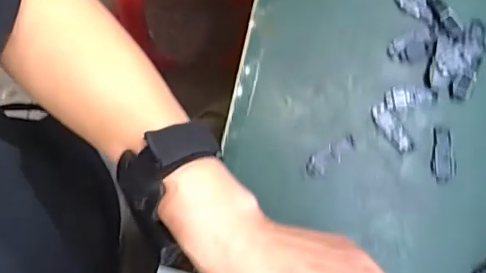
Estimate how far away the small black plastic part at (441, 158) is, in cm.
32.8
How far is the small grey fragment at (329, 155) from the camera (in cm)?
32.3
